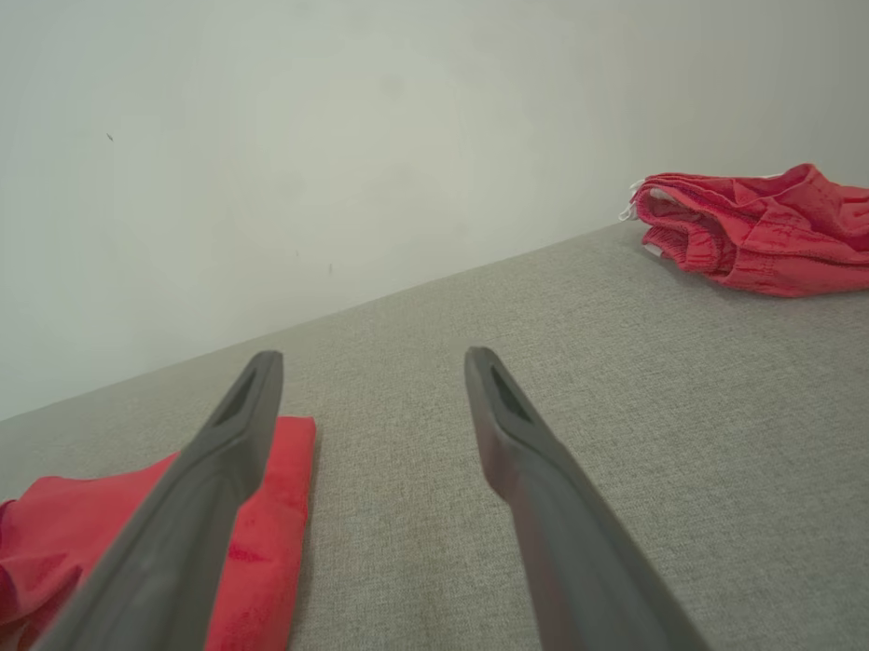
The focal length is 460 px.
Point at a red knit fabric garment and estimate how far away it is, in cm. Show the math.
Location: (789, 235)
Endpoints: (806, 164), (814, 293)
Apparent size = √((814 - 806)² + (293 - 164)²) = 129 px
Physical size ≈ 6.9 cm
Distance from the camera = focal length · physical size / apparent size = 460 · 6.9 / 129 = 24.6 cm
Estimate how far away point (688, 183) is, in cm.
30.4
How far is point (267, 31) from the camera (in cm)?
49.5
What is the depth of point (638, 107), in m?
0.527
